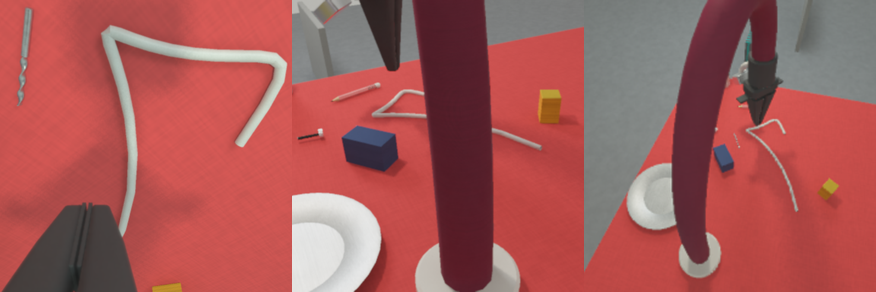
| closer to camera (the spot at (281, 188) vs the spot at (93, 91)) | the spot at (93, 91) |
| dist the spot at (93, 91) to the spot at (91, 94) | 0.2 cm |
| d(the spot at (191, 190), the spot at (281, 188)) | 7.4 cm |
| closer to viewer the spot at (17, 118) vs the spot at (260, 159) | the spot at (17, 118) |
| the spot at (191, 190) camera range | 22.3 cm |
